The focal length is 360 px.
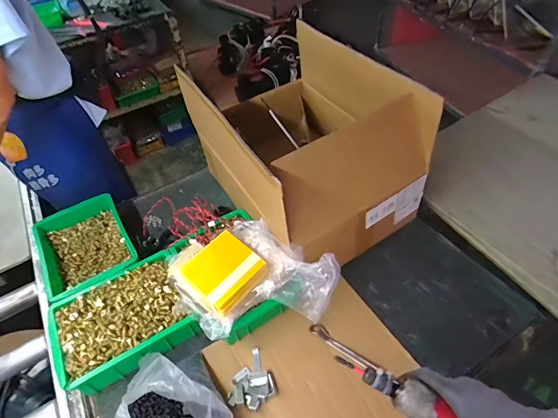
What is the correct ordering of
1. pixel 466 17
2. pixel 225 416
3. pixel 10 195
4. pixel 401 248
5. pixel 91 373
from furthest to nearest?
pixel 466 17 > pixel 10 195 > pixel 401 248 > pixel 91 373 > pixel 225 416

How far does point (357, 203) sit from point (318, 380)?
0.316 meters

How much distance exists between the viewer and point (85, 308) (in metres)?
0.669

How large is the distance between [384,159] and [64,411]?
72.1 centimetres

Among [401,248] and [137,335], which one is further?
[401,248]

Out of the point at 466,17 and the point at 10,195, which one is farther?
the point at 466,17

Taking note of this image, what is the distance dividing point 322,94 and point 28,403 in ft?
3.258

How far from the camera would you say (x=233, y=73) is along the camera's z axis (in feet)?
8.818

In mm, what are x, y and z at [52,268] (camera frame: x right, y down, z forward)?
(-489, 128, 788)

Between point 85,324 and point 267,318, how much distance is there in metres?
0.328

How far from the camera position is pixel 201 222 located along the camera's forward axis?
0.782 meters

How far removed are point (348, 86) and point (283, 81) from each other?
5.951ft

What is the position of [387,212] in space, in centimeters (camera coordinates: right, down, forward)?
(21.7, 0.7, 73.0)

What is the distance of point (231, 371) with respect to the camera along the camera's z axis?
0.651 metres

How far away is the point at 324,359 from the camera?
2.131ft

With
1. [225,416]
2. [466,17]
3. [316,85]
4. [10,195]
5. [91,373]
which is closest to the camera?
[225,416]

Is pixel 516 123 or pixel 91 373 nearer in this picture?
pixel 91 373

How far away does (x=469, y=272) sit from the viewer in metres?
0.738

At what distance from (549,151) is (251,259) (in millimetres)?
946

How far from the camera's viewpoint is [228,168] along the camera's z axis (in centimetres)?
78.3

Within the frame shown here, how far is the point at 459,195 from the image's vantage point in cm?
91.1

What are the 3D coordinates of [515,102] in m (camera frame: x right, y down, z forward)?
(0.723, -0.327, 1.119)

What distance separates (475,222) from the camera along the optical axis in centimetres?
81.9
